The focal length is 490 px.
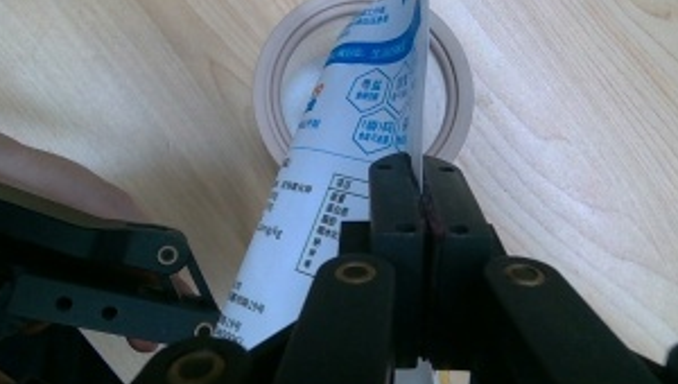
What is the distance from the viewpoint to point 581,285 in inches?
10.61

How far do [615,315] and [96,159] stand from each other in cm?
29.6

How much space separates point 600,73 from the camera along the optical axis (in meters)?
0.270

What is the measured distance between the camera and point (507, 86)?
268 millimetres

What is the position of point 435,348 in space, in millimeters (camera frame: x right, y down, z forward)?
(16, 27, 83)

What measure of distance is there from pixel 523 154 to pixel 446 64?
11.5 cm

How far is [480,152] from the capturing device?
268mm

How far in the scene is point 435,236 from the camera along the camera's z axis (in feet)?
0.268

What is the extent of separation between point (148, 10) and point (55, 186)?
0.141 meters

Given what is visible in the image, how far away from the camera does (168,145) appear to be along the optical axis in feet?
0.865

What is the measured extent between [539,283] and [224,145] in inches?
8.56

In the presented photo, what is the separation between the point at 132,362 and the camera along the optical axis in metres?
0.265

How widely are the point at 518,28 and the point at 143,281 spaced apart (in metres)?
0.232

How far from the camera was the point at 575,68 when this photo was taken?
26.9cm

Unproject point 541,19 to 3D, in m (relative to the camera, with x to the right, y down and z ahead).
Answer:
(0.115, -0.098, 0.269)

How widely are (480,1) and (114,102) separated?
8.09 inches

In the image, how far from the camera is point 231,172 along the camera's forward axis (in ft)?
0.867

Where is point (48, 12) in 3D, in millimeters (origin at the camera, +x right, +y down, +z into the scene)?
(-151, -94, 262)
